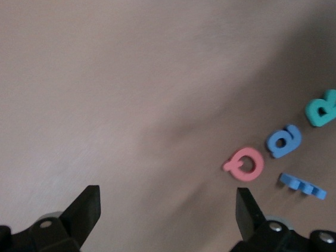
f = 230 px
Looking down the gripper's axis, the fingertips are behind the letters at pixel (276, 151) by 0.060 m.
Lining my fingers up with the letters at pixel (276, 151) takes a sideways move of 0.101 m right.
